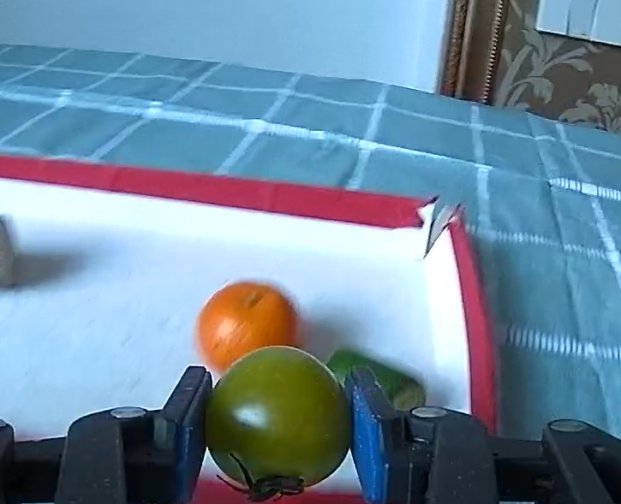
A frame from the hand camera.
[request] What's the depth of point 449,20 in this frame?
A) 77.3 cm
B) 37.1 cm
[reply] A)
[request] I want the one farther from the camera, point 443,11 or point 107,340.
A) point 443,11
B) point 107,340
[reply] A)
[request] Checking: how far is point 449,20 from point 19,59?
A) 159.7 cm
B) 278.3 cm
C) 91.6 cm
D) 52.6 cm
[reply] D)
